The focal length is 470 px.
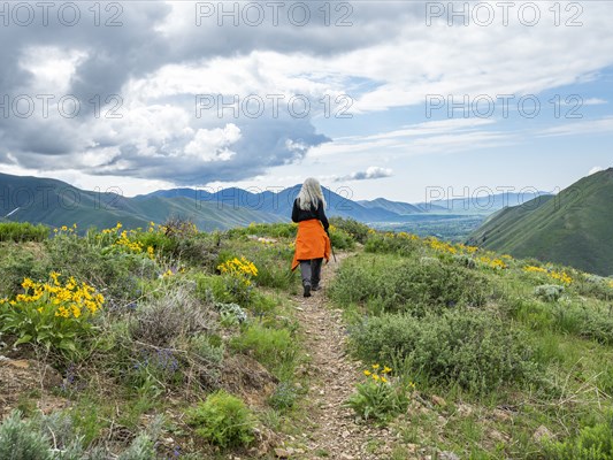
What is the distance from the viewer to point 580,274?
19.1m

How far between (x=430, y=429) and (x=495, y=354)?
175cm

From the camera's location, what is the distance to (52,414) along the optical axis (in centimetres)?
366

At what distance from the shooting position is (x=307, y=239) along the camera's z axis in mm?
11469

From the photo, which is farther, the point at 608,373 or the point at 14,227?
the point at 14,227

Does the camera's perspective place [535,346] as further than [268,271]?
No

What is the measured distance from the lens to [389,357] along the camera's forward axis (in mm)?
6644

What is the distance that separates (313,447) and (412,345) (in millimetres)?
2463

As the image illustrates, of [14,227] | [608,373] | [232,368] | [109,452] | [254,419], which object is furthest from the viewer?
[14,227]

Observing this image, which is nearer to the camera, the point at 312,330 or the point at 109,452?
the point at 109,452

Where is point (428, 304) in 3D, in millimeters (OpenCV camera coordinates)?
(2264, 1380, 8765)

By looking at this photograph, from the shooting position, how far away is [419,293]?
8851 millimetres

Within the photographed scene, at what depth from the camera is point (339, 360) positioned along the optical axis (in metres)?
7.10

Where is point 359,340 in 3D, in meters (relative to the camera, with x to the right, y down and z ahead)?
(0.80, 1.67, 7.11)

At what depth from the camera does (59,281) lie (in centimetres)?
637

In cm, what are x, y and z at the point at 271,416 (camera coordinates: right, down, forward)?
(-36, 194, 491)

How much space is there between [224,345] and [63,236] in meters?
3.40

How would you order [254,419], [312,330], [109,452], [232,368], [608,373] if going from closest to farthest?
1. [109,452]
2. [254,419]
3. [232,368]
4. [608,373]
5. [312,330]

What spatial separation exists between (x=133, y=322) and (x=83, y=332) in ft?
1.86

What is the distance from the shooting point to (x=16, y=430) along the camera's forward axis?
3.05 metres

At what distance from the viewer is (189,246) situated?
1075 cm

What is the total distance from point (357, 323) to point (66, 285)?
4.41 m

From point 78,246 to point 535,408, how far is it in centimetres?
659
